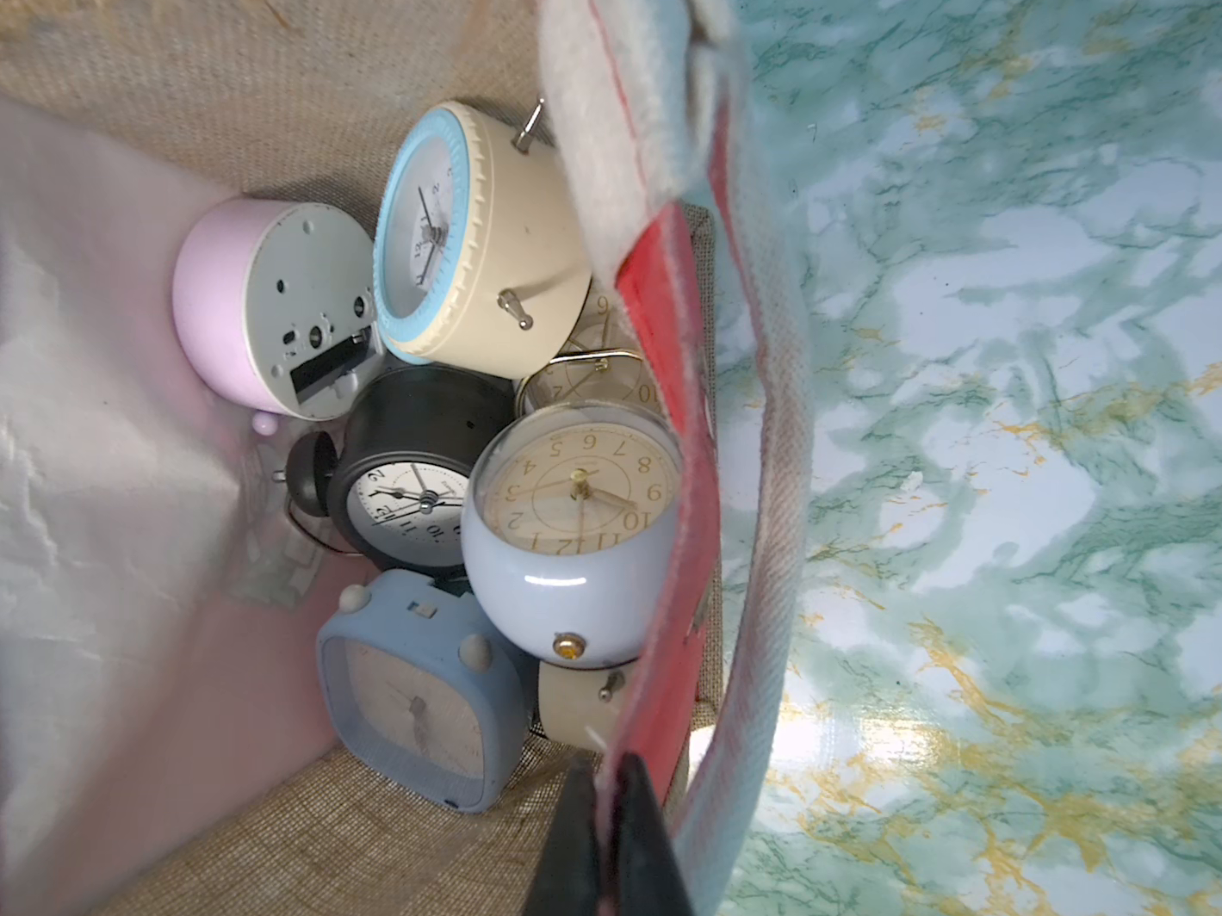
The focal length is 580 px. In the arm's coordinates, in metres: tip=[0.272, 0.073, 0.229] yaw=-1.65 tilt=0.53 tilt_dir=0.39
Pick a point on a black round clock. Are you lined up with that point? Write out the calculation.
Black round clock: at (427, 415)
Spot straight below the gripper: (683, 571)
Error right in the image: about -0.096 m
Error up in the image: about 0.071 m
Image right, in the arm's axes = (cos(yaw), sin(yaw)) = (cos(-1.65), sin(-1.65)) = (-0.079, -0.997)
Image up, in the arm's axes = (-sin(yaw), cos(yaw)) = (0.997, -0.079)
Move = error right * image right + error up * image up = -0.096 * (-0.079, -0.997) + 0.071 * (0.997, -0.079) = (0.078, 0.090) m
Target = tip + move = (0.272, 0.073) + (0.078, 0.090) = (0.350, 0.163) m
Distance to move = sqrt(0.078^2 + 0.090^2) = 0.119 m
Lined up (within 0.02 m)? 0.119 >= 0.02, so no
